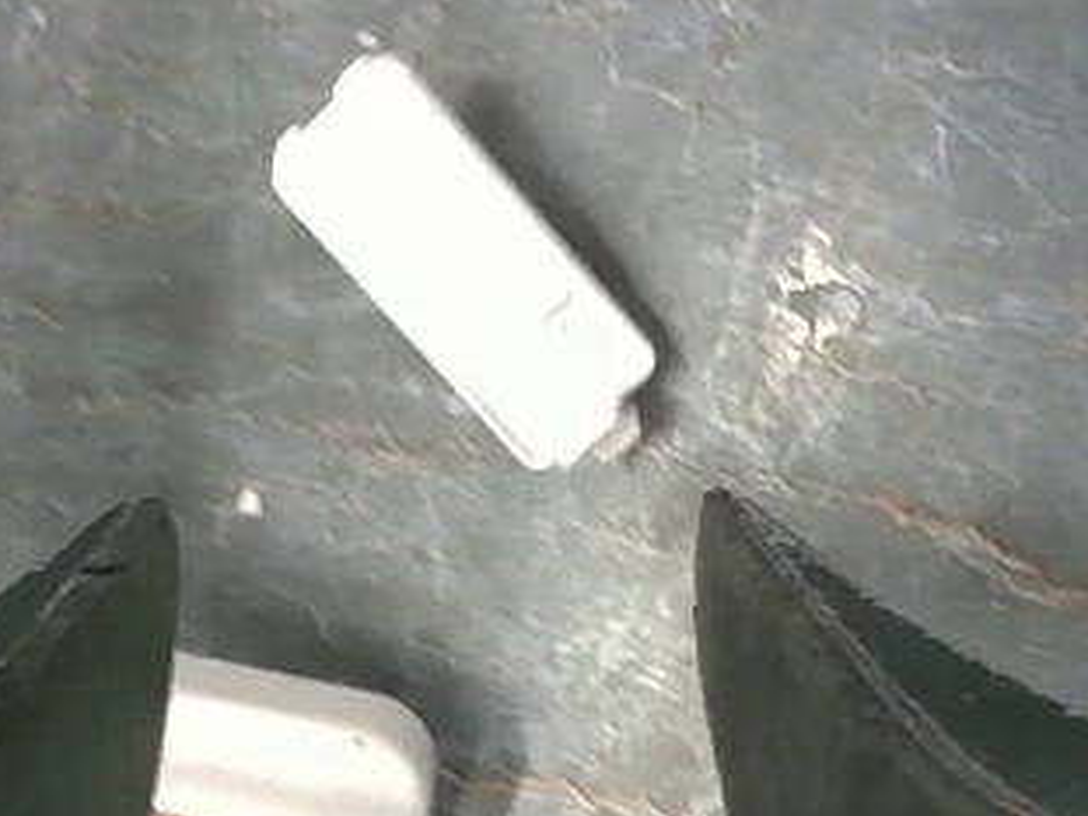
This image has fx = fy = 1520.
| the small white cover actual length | 6 cm. |
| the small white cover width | 3 cm. |
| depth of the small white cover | 21 cm. |
